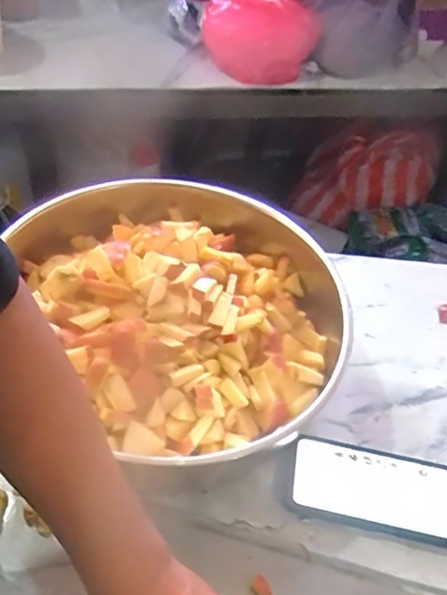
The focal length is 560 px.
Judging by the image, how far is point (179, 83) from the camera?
1.161 m

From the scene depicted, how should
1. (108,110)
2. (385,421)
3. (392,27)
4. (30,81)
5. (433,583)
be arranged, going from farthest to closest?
1. (108,110)
2. (392,27)
3. (30,81)
4. (385,421)
5. (433,583)

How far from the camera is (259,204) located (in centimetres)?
67.0

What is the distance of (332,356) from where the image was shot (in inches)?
23.76

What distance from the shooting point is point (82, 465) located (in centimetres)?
34.0

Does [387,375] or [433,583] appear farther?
[387,375]

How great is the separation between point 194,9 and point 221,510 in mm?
1060

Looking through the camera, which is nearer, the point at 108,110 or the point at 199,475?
the point at 199,475

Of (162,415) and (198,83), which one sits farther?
(198,83)

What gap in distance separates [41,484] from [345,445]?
32.8cm

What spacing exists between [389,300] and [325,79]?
609mm

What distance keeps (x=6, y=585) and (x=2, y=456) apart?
6.88 inches

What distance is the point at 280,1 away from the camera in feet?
3.632

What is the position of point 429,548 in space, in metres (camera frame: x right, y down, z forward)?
(0.185, 0.227, 0.505)

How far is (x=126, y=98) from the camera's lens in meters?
1.339

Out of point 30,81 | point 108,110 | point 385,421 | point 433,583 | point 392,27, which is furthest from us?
point 108,110

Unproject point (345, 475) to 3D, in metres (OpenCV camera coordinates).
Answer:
(0.118, 0.173, 0.543)

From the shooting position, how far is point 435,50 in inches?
53.62

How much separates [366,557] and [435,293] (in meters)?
0.379

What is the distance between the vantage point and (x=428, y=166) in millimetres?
1702

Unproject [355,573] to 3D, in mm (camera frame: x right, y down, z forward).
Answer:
(114, 241, 485)

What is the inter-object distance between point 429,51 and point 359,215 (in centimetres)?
56.5

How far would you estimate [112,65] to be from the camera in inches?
45.92
